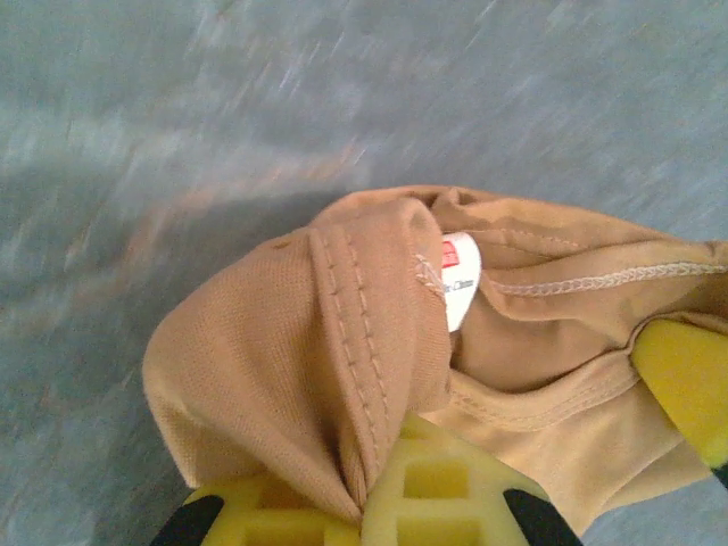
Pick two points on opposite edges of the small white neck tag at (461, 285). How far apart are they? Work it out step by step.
True size ≈ 2.5 cm
Endpoints: (461, 232), (461, 322)
Size in pixels = 322 - 232 = 90 px
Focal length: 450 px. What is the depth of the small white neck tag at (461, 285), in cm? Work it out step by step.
Depth = focal length · true size / size in pixels = 450 · 2.5 / 90 = 12.5 cm
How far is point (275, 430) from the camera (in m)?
0.062
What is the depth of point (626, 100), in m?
0.264
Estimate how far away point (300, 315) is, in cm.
6.7
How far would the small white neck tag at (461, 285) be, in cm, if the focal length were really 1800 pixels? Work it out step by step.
Depth = focal length · true size / size in pixels = 1800 · 2.5 / 90 = 50.0 cm
